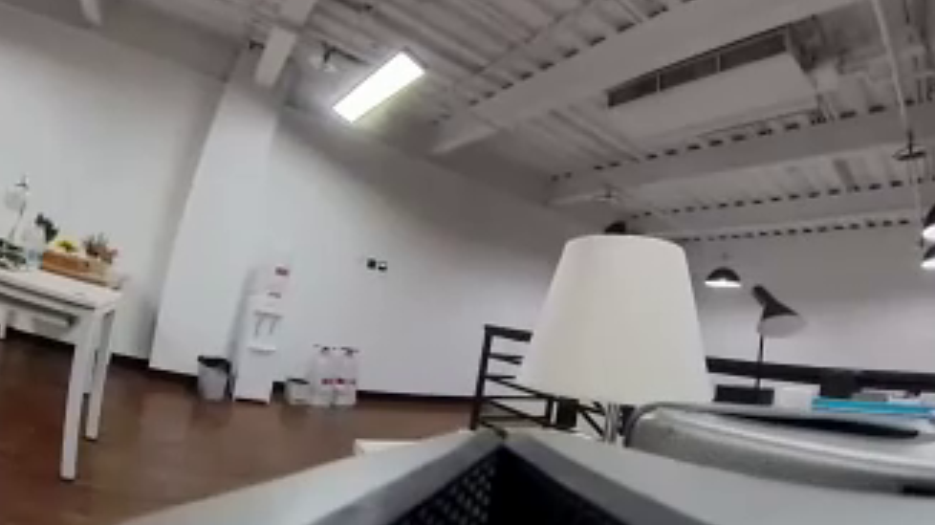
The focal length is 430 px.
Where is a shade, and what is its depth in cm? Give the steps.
Position in the image: (618, 319)
Endpoints: (616, 236), (616, 403)
Size in the image = 403 − 236 = 167 px
Physical size ≈ 16.7 cm
Distance from the camera = focal length × physical size / size in the image = 430 × 16.7 / 167 = 43.0 cm
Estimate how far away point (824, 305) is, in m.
4.271
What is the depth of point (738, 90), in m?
2.416
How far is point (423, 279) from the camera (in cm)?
422.8
